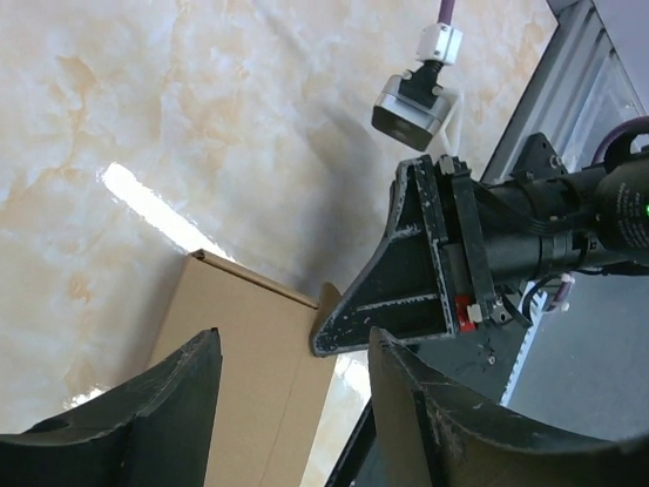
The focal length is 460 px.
the plain brown cardboard box near x=275, y=381 offset from the gripper tips along pointing direction - 0.046 metres
required lateral move for the plain brown cardboard box near x=275, y=381 - left
